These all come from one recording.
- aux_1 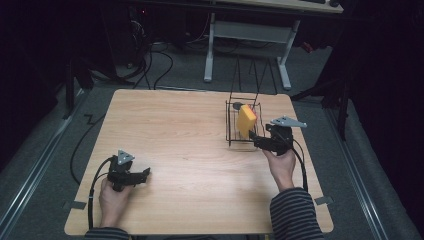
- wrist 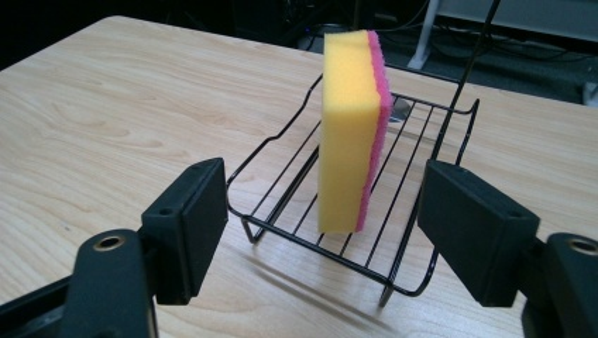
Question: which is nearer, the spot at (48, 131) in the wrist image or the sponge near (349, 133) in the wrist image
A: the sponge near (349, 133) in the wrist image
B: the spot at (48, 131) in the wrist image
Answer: A

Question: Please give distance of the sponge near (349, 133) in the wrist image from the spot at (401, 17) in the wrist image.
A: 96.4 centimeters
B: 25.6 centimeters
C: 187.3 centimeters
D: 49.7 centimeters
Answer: C

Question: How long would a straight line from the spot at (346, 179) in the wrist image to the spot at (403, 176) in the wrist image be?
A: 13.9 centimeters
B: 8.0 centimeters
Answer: A

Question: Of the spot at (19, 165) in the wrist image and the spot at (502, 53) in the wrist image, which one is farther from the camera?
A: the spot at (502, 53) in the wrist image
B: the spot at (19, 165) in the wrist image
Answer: A

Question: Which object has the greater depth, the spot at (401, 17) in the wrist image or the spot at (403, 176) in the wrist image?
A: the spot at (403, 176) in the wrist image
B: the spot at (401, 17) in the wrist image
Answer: B

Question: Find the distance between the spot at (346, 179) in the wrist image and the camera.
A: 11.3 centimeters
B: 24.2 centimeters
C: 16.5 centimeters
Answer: C

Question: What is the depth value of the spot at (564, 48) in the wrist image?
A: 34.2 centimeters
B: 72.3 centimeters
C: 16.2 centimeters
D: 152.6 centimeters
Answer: D

